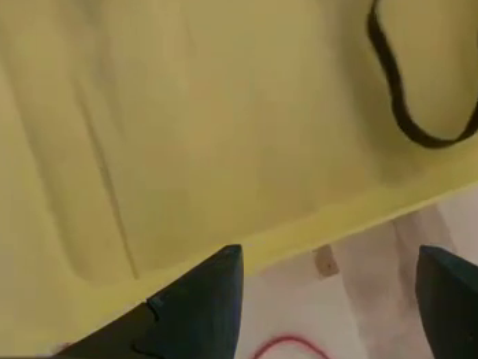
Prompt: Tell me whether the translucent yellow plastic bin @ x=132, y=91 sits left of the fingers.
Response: yes

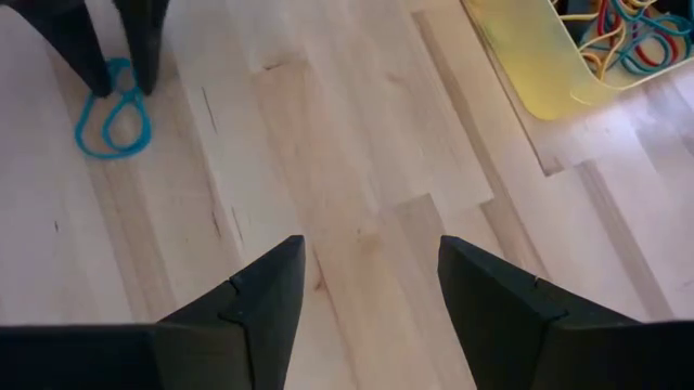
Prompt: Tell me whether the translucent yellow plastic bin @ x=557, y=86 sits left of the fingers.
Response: no

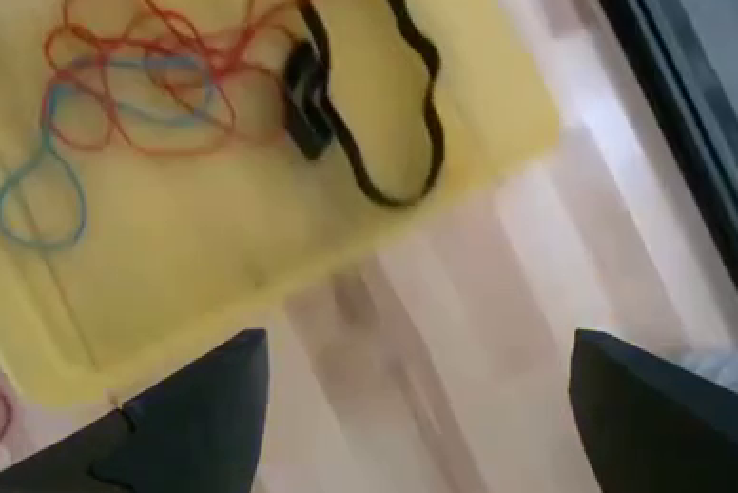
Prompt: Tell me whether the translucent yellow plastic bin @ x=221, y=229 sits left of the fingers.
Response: yes

